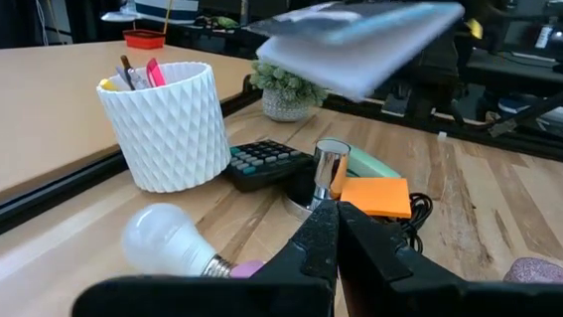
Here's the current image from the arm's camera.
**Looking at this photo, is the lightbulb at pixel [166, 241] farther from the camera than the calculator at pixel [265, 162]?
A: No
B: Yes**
A

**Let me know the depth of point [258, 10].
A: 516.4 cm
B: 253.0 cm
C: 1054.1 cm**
B

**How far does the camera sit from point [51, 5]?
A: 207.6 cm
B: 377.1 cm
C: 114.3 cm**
B

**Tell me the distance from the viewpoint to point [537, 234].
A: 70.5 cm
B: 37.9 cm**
B

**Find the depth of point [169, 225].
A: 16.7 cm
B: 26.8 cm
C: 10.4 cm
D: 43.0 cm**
B

